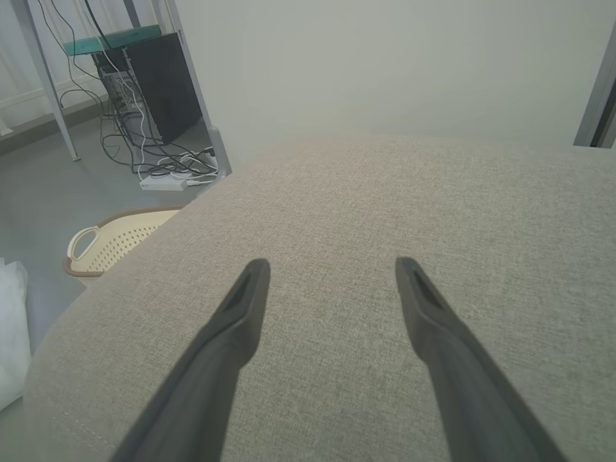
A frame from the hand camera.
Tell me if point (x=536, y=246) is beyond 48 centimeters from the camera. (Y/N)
N.
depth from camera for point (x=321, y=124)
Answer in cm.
The camera is 81 centimeters from point (x=321, y=124).
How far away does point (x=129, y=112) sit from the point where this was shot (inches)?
64 inches or so.
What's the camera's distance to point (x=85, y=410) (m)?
The camera is 0.21 meters from point (x=85, y=410).
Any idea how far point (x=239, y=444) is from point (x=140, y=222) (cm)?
About 86 centimeters, straight-line.
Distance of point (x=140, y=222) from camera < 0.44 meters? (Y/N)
N.
